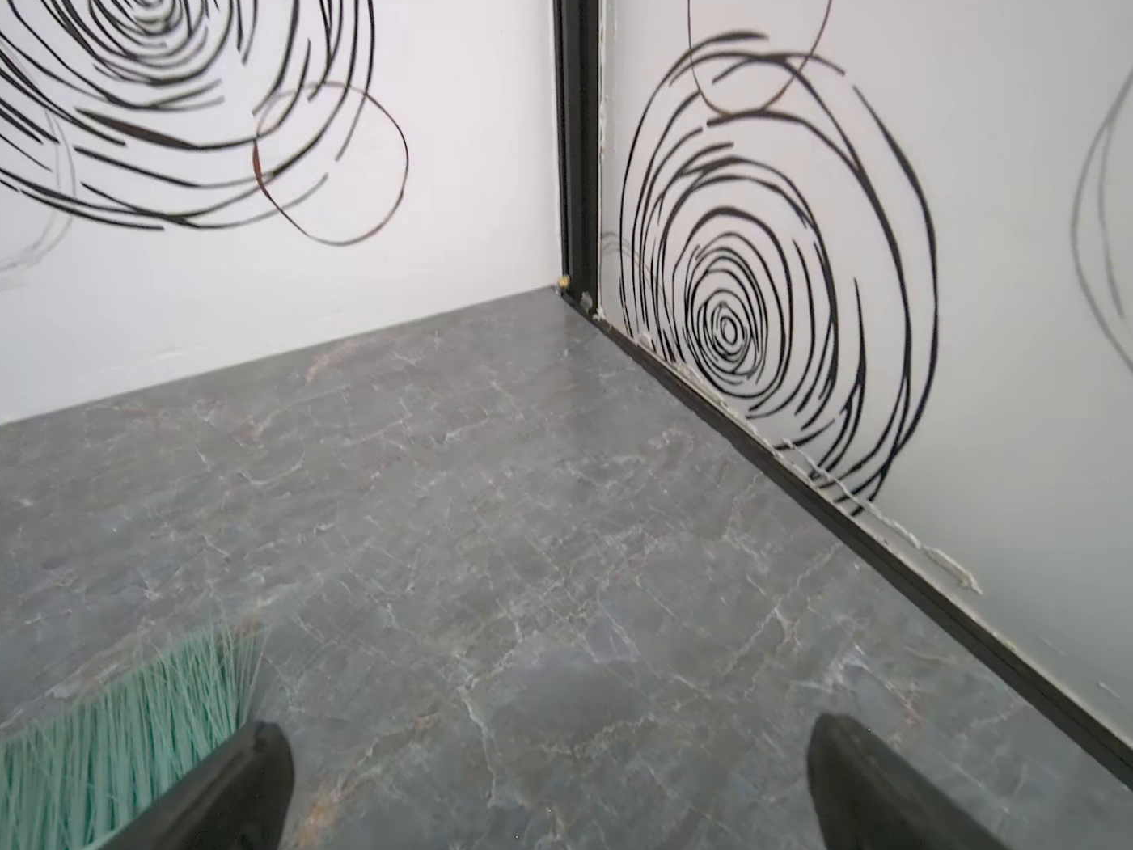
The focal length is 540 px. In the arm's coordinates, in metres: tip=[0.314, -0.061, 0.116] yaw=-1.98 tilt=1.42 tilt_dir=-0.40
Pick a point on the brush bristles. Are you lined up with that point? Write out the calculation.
Brush bristles: pixel (39, 784)
Spot straight below the gripper: below the image
Offset right in the image ≈ -0.200 m
Offset up in the image ≈ 0.051 m
Image right, in the arm's axes = (cos(yaw), sin(yaw)) = (cos(-1.98), sin(-1.98)) = (-0.398, -0.917)
Image up, in the arm's axes = (-sin(yaw), cos(yaw)) = (0.917, -0.398)
Move = offset right × image right + offset up × image up = -0.200 × (-0.398, -0.917) + 0.051 × (0.917, -0.398) = (0.126, 0.163) m
Goal = tip + move = (0.314, -0.061) + (0.126, 0.163) = (0.440, 0.102) m
Distance to move = √(0.126² + 0.163²) = 0.206 m
Lined up (within 0.02 m)? 0.206 ≥ 0.02, so no
